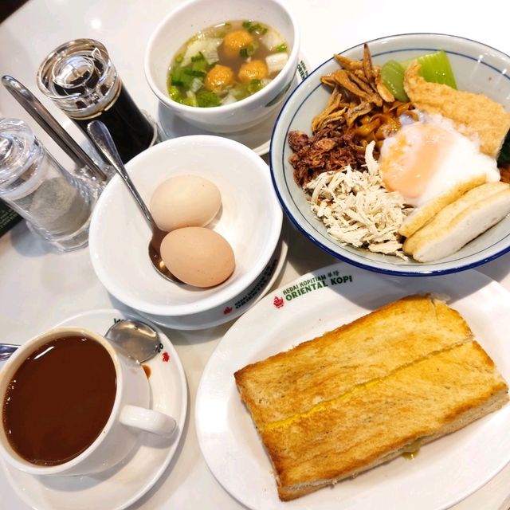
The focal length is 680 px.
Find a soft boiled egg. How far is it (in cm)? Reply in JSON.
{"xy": [430, 160], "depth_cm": 47.1}
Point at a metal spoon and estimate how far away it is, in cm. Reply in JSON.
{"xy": [120, 170], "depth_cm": 49.9}
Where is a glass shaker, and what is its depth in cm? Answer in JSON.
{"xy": [95, 95], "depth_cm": 49.9}
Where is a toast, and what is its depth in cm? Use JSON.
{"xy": [368, 394], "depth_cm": 43.6}
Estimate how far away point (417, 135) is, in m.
0.477
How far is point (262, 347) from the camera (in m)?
0.466
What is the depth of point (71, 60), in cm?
52.0
